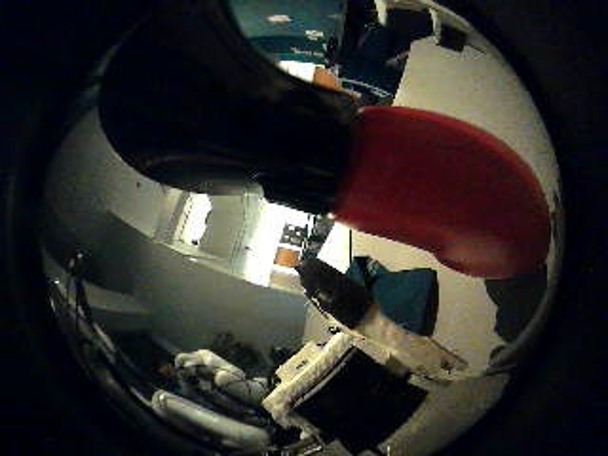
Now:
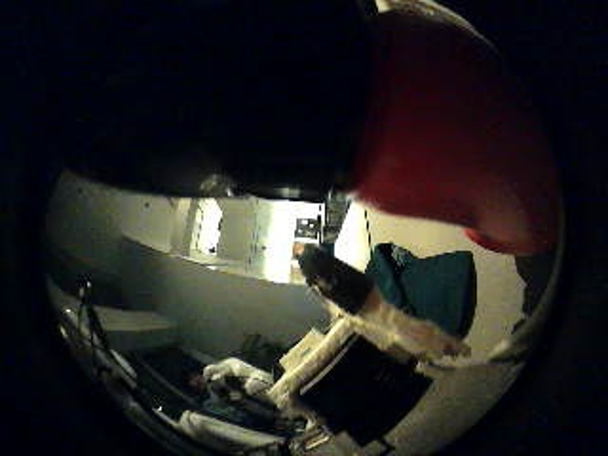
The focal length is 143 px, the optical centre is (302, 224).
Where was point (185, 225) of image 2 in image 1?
[172, 212]
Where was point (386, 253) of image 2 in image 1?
[362, 265]
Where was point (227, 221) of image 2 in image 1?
[214, 216]
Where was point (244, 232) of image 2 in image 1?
[230, 230]
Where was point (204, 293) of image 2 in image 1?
[182, 284]
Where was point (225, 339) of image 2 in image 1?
[197, 332]
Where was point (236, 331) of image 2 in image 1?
[209, 327]
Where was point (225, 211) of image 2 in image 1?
[213, 206]
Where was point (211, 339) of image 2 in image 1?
[184, 331]
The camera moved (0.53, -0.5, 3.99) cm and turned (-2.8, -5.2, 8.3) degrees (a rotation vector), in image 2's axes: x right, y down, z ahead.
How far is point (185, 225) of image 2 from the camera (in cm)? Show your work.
In image 1: (172, 212)
Lens distortion: too large to triangulate
Depth ~ 226.4 cm
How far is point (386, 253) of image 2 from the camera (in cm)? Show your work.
In image 1: (362, 265)
Lens distortion: too large to triangulate
Depth ~ 31.5 cm
